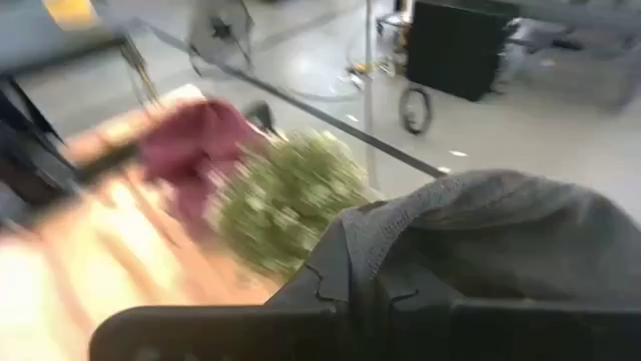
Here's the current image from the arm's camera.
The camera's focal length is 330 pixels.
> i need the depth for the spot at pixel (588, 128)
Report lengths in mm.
About 2004 mm
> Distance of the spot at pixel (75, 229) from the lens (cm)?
About 56.1 cm
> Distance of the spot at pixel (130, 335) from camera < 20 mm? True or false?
False
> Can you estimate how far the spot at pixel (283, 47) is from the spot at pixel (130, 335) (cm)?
About 337.8 cm
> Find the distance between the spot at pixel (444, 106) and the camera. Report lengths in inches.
About 88.9 in
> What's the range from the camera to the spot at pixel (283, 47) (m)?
About 3.129 m
